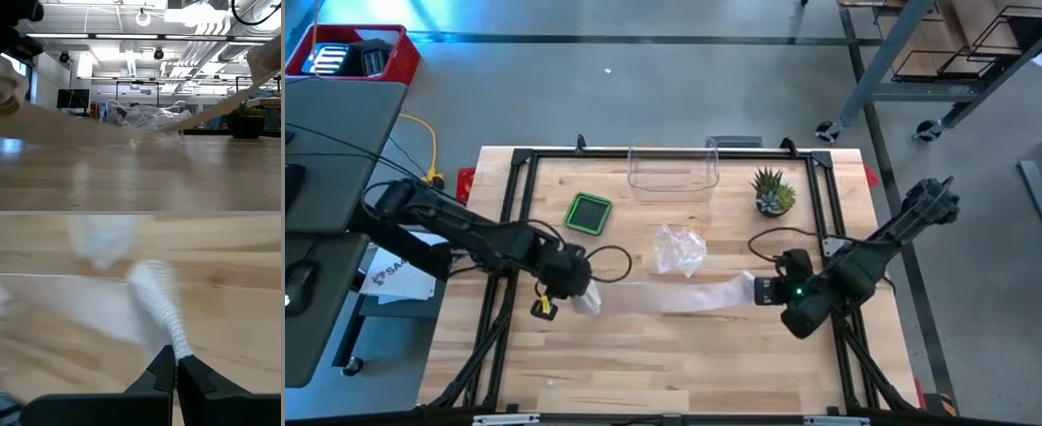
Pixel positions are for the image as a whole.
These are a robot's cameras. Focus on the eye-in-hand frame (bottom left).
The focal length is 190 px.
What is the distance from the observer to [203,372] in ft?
0.233

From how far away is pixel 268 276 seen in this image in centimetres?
21.7

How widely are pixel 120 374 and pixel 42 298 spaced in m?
0.248

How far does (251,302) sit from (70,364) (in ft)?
1.149

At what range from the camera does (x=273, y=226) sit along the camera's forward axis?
0.691 ft

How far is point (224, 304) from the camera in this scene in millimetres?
244

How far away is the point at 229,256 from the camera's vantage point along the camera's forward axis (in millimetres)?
237

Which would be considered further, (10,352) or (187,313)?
(10,352)

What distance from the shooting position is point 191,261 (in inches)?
10.34

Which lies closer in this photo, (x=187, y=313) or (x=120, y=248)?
(x=187, y=313)

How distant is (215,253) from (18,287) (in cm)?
45.1

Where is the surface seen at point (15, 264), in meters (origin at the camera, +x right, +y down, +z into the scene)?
(-0.294, -0.132, 0.472)

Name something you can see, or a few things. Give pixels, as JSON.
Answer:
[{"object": "strip", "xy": [159, 309]}]

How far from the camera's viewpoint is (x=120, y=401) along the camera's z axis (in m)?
0.035

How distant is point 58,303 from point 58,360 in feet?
0.397

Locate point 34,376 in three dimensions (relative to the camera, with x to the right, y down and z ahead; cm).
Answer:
(-25.0, 13.4, 46.7)

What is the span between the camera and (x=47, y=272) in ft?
1.367
